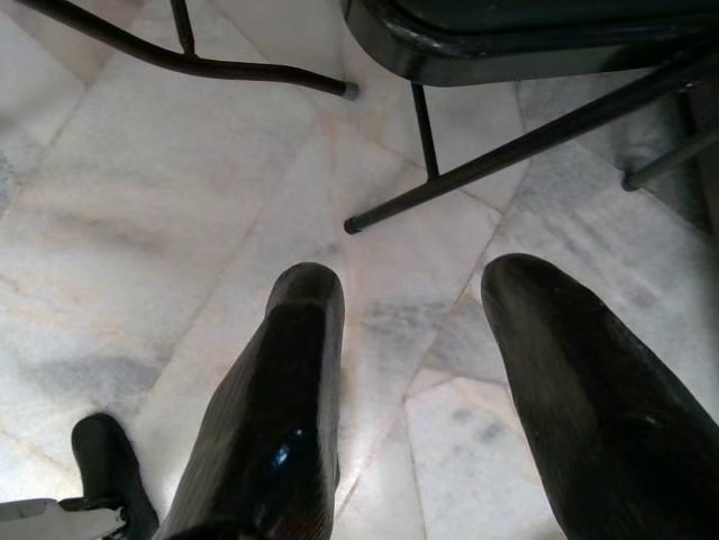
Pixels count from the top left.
Depth comparison between the point at [621, 325] and the point at [72, 169]: which is farther?
point at [72, 169]
what is distance of the point at [407, 269] to the camera
I need it in cm. Just the number.
66.7
How far does the camera sit from the point at [422, 374]? I need it in cm. Just the number.
65.6
Of the point at [100, 80] and the point at [575, 360], which sits deeper in the scene?
point at [100, 80]
distance camera the point at [19, 255]
I need it in cm. Just the number.
65.1
In three-dimensional space, how far apart are the point at [621, 325] and the point at [422, 374]? I need it in cm. Just the number.
60.4
